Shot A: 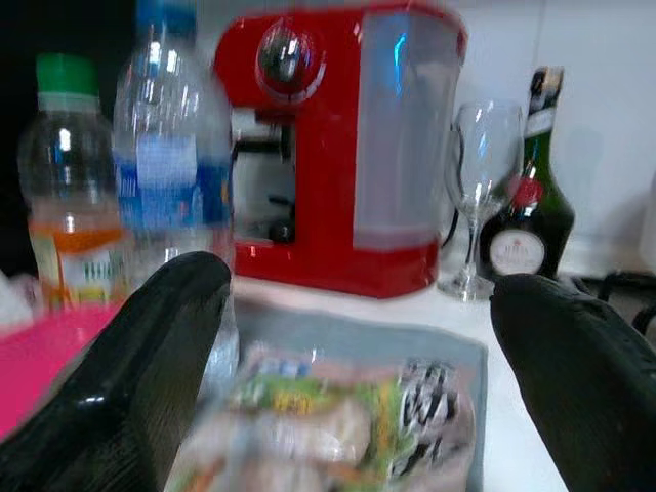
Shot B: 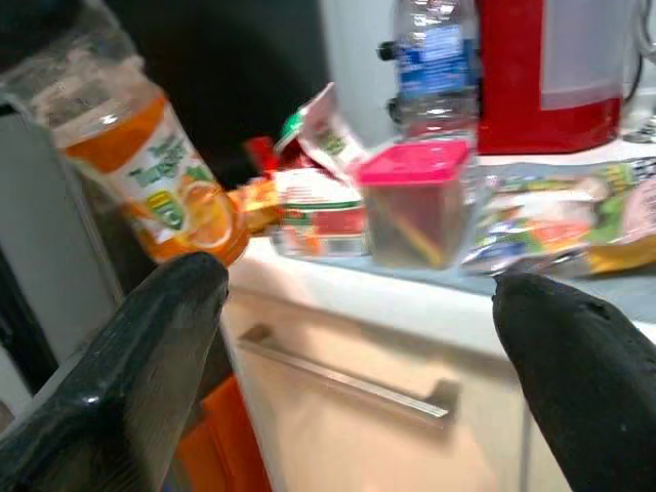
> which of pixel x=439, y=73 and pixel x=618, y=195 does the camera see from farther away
pixel x=439, y=73
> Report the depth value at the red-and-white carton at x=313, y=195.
around 0.279 metres
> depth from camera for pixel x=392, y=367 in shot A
around 0.217 metres
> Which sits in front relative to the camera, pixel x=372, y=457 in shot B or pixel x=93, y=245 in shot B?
pixel x=372, y=457 in shot B
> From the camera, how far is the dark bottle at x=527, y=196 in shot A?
around 0.439 metres
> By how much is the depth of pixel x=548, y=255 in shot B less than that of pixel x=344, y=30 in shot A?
0.168 metres
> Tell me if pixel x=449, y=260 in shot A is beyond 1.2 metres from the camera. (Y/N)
N
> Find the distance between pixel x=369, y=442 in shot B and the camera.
around 0.362 metres
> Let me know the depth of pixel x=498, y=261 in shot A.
around 0.453 metres
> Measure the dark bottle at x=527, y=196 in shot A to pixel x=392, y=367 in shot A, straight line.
around 0.307 metres
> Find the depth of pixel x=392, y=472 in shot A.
around 0.147 metres
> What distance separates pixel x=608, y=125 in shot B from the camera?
around 0.473 metres
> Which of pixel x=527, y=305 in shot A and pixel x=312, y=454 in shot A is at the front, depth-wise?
pixel x=527, y=305 in shot A
